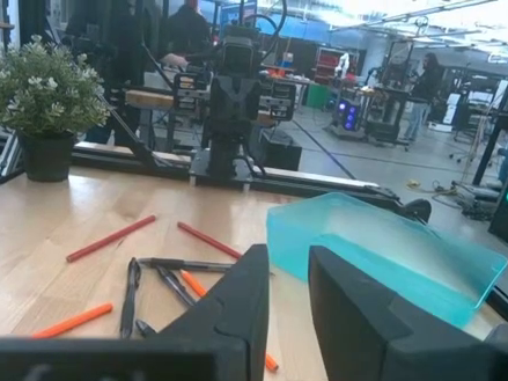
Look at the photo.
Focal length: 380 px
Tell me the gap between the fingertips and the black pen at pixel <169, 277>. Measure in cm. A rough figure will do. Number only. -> 33
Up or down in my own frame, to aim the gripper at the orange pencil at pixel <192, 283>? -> down
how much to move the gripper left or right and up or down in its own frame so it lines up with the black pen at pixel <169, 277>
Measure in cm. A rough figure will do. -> 10 left, then 17 down
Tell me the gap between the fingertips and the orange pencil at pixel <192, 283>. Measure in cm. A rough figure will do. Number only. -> 33
